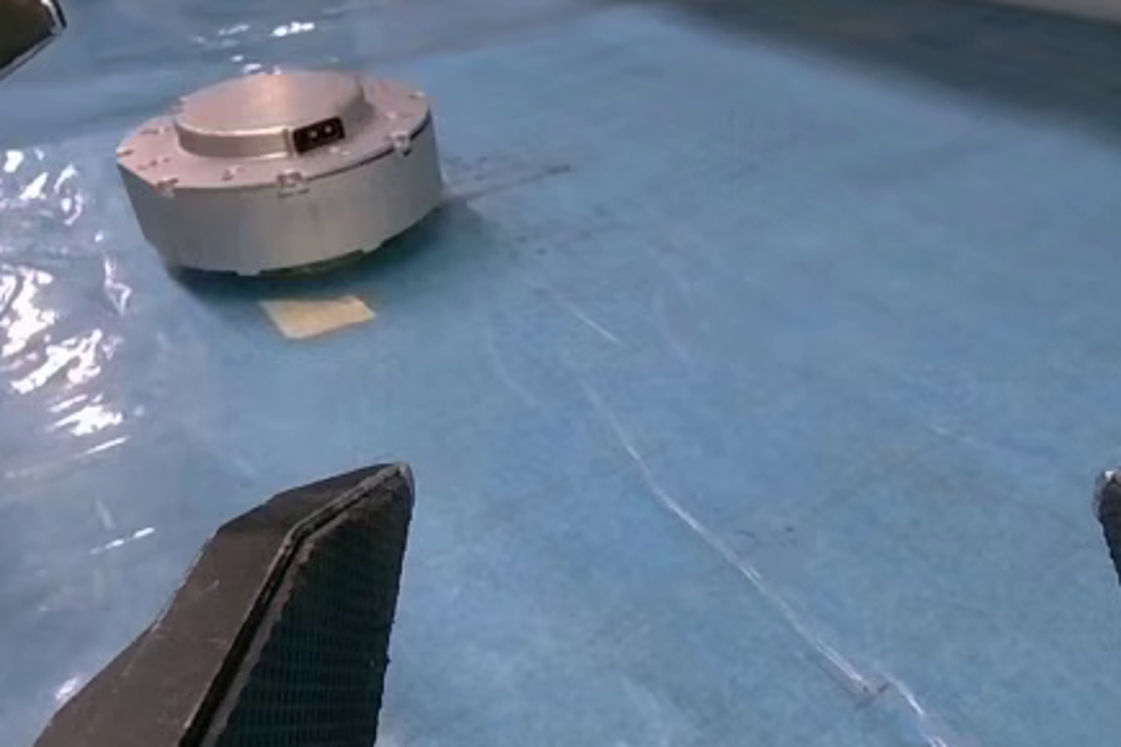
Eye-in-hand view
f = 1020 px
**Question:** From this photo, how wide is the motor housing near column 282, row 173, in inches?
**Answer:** about 3.7 in

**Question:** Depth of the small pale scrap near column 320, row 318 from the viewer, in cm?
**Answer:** about 28.9 cm

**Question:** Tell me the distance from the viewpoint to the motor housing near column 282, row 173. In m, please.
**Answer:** about 0.287 m

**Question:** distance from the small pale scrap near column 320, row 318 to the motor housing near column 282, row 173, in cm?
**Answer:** about 4.2 cm

